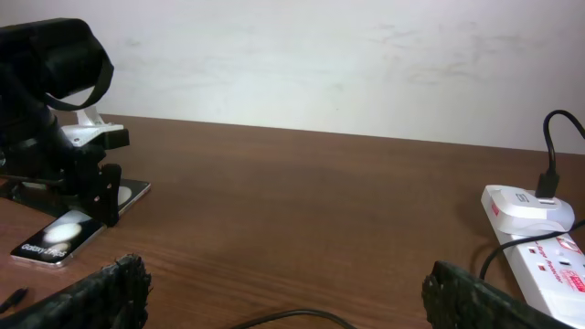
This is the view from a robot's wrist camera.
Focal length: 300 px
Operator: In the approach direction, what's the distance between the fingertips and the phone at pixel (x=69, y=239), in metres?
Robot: About 0.206 metres.
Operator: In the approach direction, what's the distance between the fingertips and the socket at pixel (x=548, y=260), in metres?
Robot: About 0.148 metres.
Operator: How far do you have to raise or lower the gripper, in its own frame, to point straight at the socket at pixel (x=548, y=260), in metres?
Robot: Shift 0.131 metres down.
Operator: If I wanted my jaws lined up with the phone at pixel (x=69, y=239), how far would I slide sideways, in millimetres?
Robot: Best guess: 262 millimetres left.
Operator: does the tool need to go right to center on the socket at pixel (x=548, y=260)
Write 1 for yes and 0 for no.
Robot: 1
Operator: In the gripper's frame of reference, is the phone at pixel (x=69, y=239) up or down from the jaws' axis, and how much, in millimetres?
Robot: You'd move 156 millimetres down.
